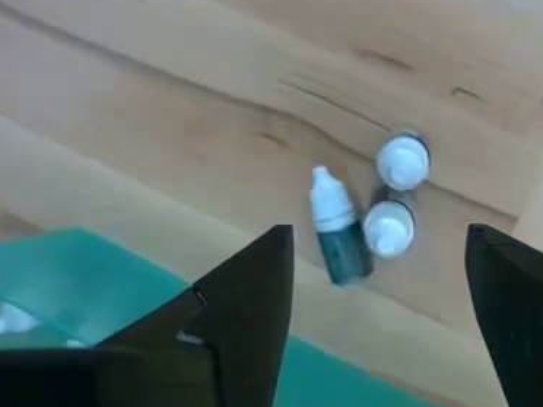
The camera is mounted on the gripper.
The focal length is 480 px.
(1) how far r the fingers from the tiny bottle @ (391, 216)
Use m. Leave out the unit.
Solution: 0.056
